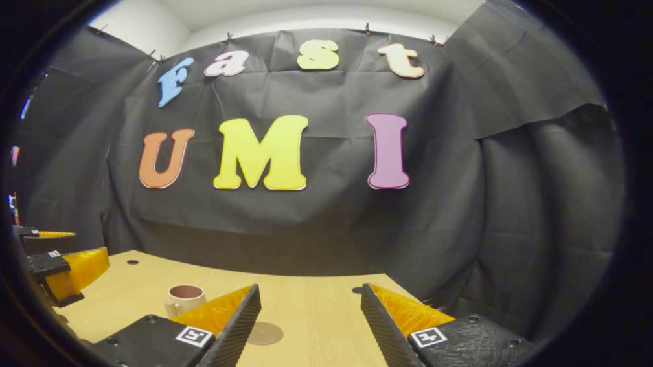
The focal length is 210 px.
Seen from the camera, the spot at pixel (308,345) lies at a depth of 25.9cm.
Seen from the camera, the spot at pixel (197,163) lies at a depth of 71.2cm.
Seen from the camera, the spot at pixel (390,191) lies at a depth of 70.0cm.
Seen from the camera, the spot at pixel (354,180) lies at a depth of 69.4cm.
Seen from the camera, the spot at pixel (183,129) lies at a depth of 74.9cm.
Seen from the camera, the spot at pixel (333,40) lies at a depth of 88.0cm.
